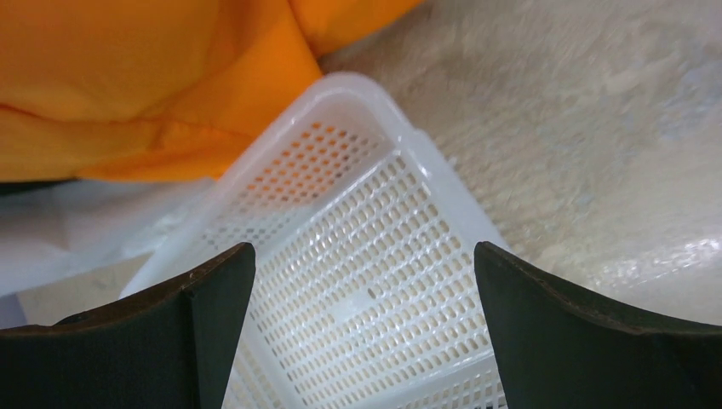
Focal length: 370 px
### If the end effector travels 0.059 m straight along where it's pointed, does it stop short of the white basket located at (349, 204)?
yes

